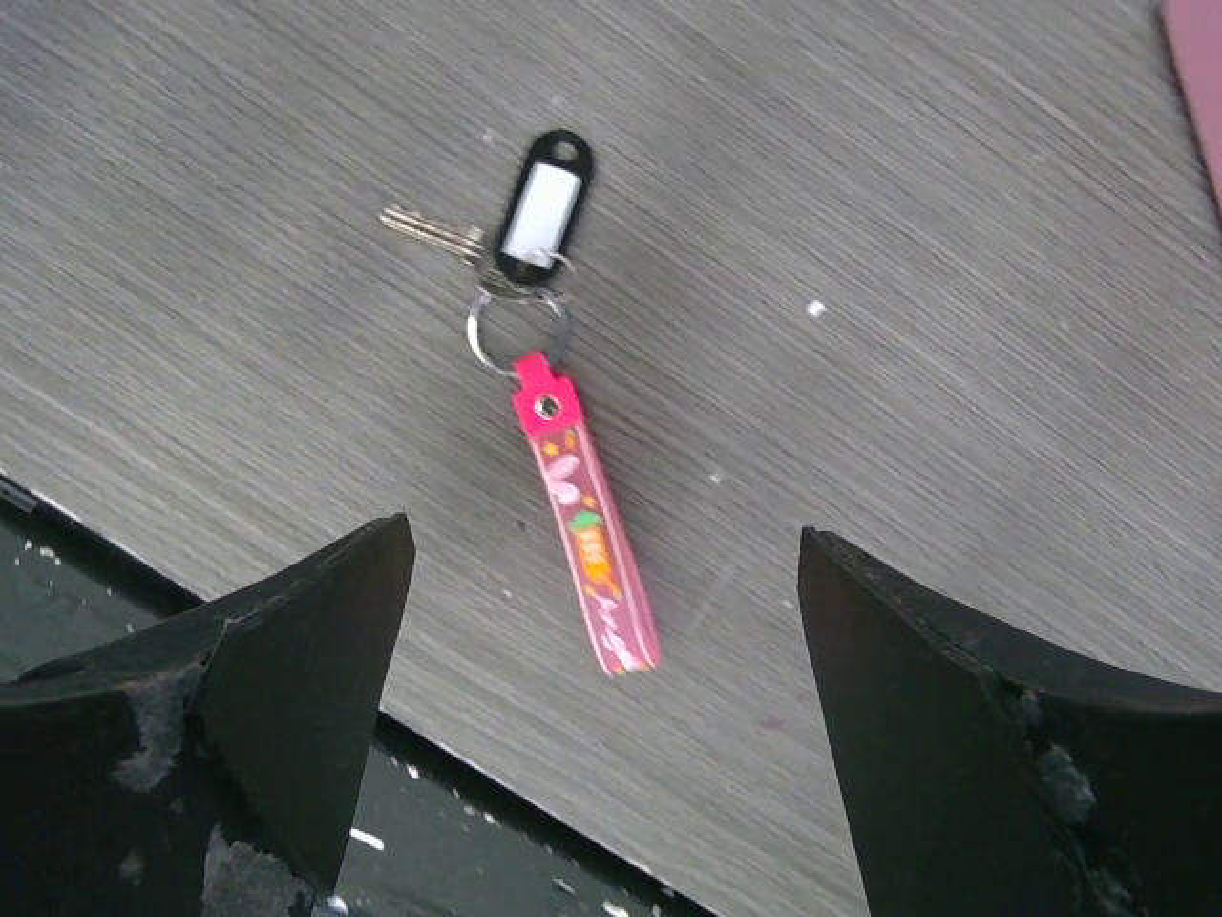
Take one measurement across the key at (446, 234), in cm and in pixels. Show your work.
Actual size ≈ 3.2 cm
Opposite edges: (388, 207), (483, 251)
Size in pixels = √((483 − 388)² + (251 − 207)²) = 105 px
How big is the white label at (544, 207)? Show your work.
Actual size ≈ 2.9 cm
Opposite edges: (525, 260), (559, 168)
Size in pixels = √((559 − 525)² + (260 − 168)²) = 98 px
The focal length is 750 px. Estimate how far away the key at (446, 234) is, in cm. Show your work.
Depth = focal length × actual size / size in pixels = 750 × 3.2 / 105 = 22.9 cm
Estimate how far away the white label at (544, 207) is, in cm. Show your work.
Depth = focal length × actual size / size in pixels = 750 × 2.9 / 98 = 22.2 cm
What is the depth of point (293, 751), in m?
0.10
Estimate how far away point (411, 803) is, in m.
0.25
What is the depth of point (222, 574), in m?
0.24
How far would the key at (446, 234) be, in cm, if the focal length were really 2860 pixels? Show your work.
Depth = focal length × actual size / size in pixels = 2860 × 3.2 / 105 = 87.2 cm
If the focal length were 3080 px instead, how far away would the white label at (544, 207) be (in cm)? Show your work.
Depth = focal length × actual size / size in pixels = 3080 × 2.9 / 98 = 91.1 cm
